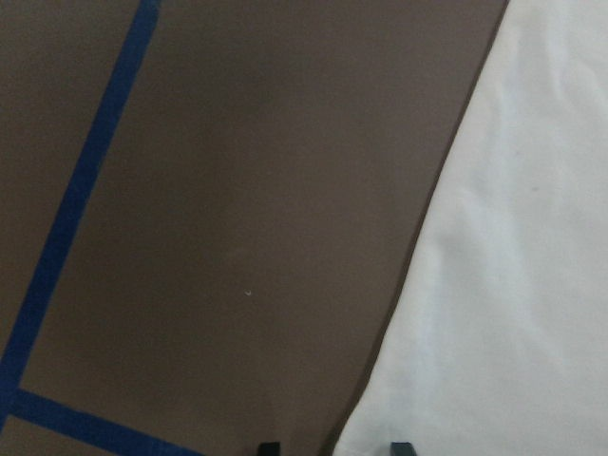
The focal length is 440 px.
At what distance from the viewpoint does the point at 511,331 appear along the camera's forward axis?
170 mm

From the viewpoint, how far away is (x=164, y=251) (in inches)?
6.99

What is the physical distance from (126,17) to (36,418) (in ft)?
0.546

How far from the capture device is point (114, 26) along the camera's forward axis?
0.187 metres

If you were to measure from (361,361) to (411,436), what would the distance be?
3.3 cm

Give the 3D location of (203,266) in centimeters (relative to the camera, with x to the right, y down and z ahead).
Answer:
(-4.0, 1.4, 17.7)

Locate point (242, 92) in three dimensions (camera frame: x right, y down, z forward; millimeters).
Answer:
(-26, -57, 184)

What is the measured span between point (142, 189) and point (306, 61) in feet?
0.283

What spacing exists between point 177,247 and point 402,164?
97 mm

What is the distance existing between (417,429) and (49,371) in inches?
5.67

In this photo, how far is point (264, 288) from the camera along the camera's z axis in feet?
0.574

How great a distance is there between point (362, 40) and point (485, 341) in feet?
0.429

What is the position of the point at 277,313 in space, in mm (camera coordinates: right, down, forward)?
(-10, 32, 174)

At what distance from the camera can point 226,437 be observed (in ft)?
0.551

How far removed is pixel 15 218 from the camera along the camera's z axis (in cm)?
18.0

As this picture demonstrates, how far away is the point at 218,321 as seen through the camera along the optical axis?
0.174m

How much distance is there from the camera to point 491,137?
0.179m

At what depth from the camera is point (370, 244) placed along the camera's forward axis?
0.177 metres
